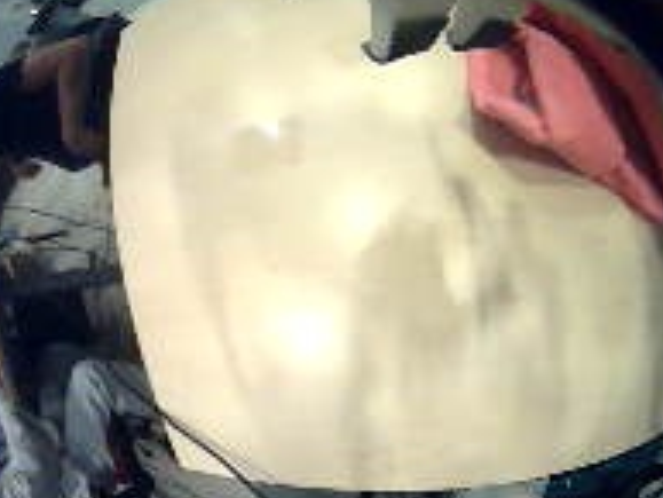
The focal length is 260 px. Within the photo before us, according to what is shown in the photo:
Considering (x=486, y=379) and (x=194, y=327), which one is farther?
(x=194, y=327)

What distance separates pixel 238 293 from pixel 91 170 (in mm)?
1834

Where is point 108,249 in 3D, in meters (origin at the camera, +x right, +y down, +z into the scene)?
(-1.238, -0.110, 1.177)

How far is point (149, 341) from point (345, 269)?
0.246 m

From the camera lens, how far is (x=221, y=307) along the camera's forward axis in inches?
9.09

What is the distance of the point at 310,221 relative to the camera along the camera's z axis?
22.3 centimetres

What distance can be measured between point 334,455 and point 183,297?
0.230 m

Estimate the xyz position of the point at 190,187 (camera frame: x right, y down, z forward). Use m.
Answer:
(-0.138, -0.072, 0.249)

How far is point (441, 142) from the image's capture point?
21.1 cm

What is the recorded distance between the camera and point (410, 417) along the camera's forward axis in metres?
0.190

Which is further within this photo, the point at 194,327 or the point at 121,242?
the point at 121,242

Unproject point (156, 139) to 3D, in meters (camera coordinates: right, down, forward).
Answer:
(-0.191, -0.146, 0.266)

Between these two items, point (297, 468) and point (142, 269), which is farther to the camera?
point (142, 269)

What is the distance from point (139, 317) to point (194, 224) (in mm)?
139

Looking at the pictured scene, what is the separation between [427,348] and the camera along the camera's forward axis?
7.71 inches

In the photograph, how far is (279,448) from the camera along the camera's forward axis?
20.6 centimetres

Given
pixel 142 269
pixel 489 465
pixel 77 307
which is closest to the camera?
pixel 489 465

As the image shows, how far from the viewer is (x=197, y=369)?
23.1cm

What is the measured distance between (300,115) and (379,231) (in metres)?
0.126

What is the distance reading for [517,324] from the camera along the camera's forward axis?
0.609ft

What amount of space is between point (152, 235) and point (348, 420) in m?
0.287

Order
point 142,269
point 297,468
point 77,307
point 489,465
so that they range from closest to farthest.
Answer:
point 489,465 → point 297,468 → point 142,269 → point 77,307

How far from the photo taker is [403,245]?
20.8cm
